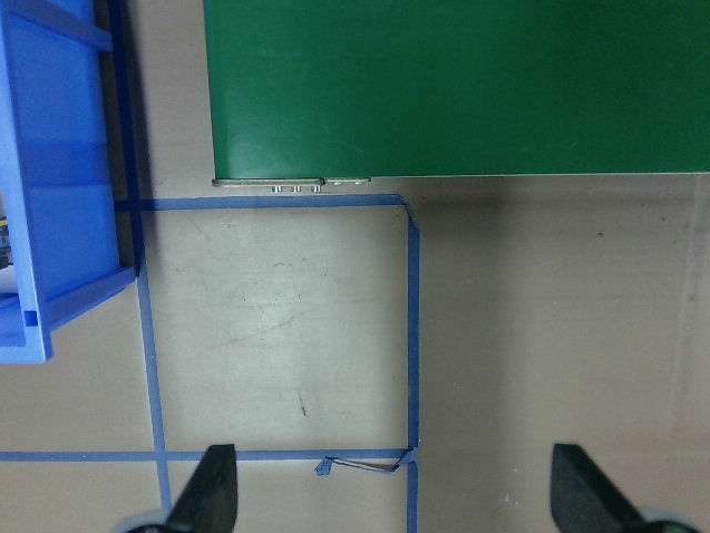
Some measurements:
What depth does the camera see the surface at (65, 282) at? about 14.4 inches
What's the camera depth reading for the surface at (371, 109)? about 14.2 inches
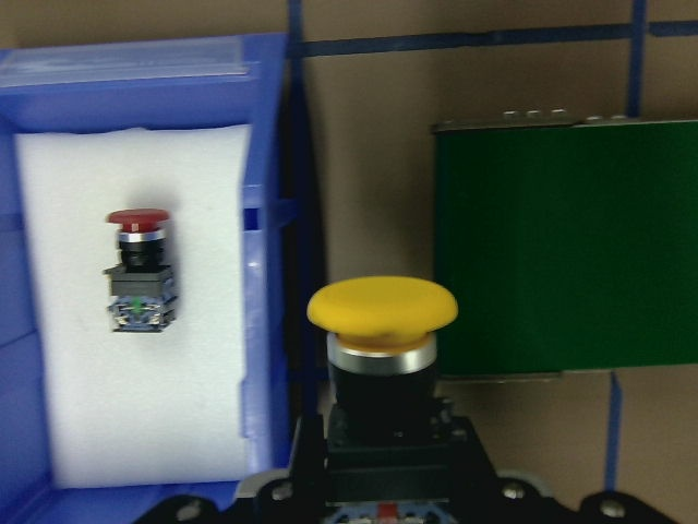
What depth does the camera see the surface at (61, 140) at? about 13.4 inches
What's the camera depth reading for the surface at (514, 451)? about 16.0 inches
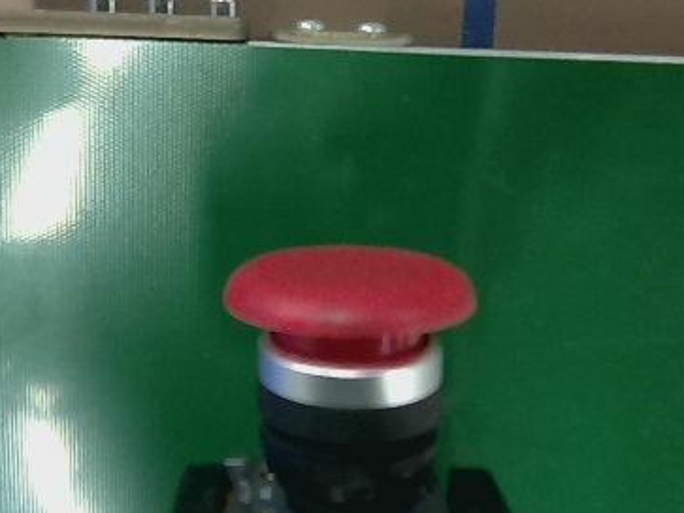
What depth does the camera see the surface at (293, 97) at? about 8.1 inches
What's the camera depth reading for the surface at (581, 23)? about 10.8 inches
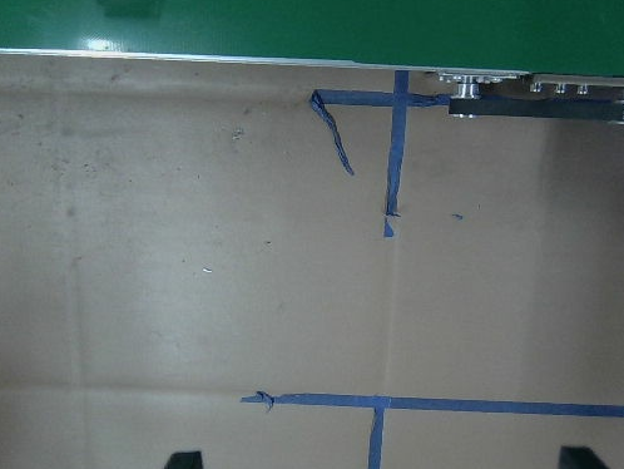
What depth does the camera see the surface at (459, 309) at? about 17.9 inches
What's the camera depth reading for the surface at (545, 321)? about 17.8 inches
